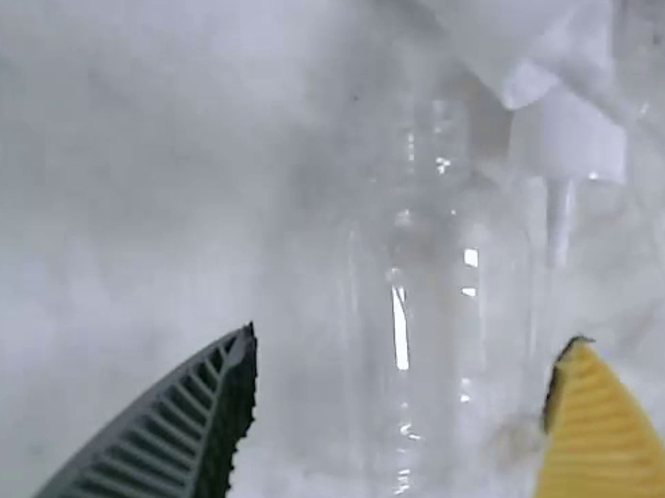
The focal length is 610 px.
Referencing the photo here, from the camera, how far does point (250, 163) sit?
0.136m

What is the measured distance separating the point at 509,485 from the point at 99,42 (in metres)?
0.147

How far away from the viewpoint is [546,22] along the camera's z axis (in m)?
0.121

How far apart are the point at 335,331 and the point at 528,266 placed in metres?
0.048

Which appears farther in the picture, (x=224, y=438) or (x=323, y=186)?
(x=323, y=186)

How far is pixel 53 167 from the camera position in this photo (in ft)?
0.434

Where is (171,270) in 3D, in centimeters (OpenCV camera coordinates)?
(-3.7, 0.5, 14.1)

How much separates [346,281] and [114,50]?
72 millimetres

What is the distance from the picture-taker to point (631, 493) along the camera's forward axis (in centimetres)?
8.6

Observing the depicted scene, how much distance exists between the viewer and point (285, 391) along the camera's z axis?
0.152m

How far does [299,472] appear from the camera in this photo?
159 millimetres

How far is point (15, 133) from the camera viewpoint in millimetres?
130

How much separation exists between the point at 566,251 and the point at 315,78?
71 mm

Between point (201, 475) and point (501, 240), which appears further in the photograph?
point (501, 240)

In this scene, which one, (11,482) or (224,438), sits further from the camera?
(11,482)

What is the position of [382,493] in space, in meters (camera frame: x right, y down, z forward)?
(0.013, 0.064, 0.162)

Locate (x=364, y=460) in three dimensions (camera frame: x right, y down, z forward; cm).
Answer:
(0.8, 5.5, 15.9)

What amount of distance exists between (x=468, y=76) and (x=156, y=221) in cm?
7.6

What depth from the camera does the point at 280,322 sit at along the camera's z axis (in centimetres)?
14.7

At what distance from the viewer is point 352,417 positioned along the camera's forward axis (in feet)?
0.510

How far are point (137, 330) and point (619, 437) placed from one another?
103 millimetres
